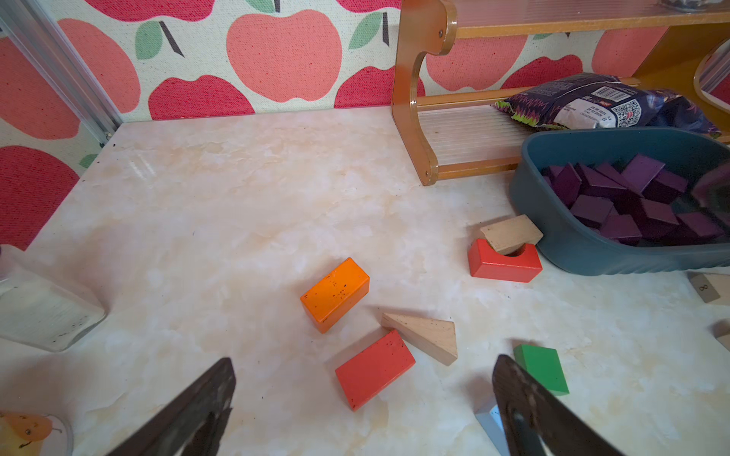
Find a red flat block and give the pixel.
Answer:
(375, 369)

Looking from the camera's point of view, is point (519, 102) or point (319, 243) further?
point (519, 102)

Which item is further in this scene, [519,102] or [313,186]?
[519,102]

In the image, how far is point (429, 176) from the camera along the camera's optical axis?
0.327 metres

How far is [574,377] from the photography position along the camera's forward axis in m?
0.215

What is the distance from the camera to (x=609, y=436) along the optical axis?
0.192 meters

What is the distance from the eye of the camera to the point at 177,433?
0.221 feet

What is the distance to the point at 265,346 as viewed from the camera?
8.97 inches

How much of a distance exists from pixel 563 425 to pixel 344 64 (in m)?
0.505

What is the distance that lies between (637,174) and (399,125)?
0.308m

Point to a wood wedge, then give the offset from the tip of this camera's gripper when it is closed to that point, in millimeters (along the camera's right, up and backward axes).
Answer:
[425,336], offset (52, -36, -111)

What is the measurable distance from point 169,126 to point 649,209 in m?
0.656

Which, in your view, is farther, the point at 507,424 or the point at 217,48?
the point at 217,48

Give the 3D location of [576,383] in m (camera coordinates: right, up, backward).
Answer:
(0.179, -0.126, -0.212)

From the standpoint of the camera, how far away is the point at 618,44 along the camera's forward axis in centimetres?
45.8

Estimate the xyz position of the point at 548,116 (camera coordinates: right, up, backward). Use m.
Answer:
(0.276, 0.146, -0.374)

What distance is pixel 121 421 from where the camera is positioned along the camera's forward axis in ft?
0.642

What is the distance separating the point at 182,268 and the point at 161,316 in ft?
0.158

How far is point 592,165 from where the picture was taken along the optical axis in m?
0.327
